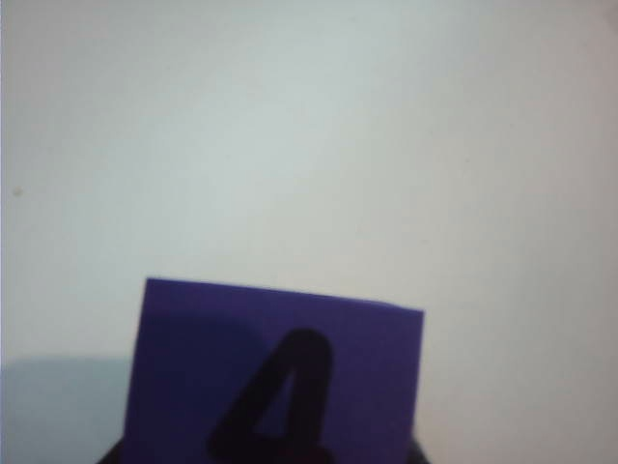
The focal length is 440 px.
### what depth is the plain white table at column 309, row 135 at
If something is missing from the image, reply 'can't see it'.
The depth is 23.3 centimetres.

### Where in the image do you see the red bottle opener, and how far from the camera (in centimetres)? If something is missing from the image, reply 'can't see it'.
can't see it

